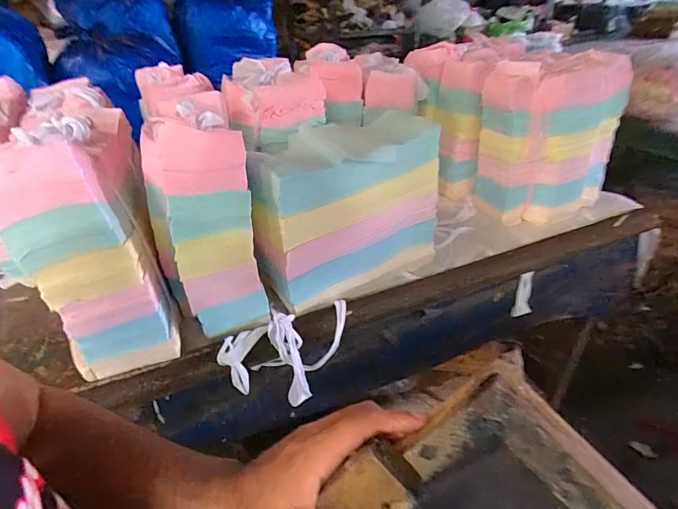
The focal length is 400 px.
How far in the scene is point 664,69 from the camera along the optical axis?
1.776 m

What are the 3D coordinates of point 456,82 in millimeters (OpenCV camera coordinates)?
(302, -447, 1037)

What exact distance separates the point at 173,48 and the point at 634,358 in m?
2.814

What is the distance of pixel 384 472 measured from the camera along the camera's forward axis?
0.795ft

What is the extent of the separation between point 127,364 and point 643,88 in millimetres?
2204

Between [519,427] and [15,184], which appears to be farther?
[15,184]

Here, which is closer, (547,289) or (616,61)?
(616,61)

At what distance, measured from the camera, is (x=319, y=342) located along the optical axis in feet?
2.278

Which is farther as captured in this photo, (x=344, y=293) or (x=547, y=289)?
(x=547, y=289)

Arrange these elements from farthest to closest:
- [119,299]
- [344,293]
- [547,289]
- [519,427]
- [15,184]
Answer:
[547,289] > [344,293] > [119,299] > [15,184] > [519,427]

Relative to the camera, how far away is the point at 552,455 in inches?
9.02

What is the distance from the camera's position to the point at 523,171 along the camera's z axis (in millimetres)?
907

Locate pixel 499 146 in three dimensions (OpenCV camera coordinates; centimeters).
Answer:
(35.7, -24.1, 89.3)

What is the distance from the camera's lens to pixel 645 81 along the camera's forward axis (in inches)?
70.20

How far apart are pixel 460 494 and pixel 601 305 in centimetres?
108.1

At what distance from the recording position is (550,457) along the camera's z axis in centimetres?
22.9

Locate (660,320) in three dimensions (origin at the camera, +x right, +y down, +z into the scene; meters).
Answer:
(1.786, 0.367, 2.242)

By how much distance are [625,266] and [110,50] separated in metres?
1.742

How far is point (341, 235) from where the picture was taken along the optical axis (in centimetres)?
65.6

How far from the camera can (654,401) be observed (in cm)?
191.8

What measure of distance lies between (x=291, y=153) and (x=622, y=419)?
208.8cm

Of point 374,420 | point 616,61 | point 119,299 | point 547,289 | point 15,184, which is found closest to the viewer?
point 374,420

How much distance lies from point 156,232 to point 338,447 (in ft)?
1.524
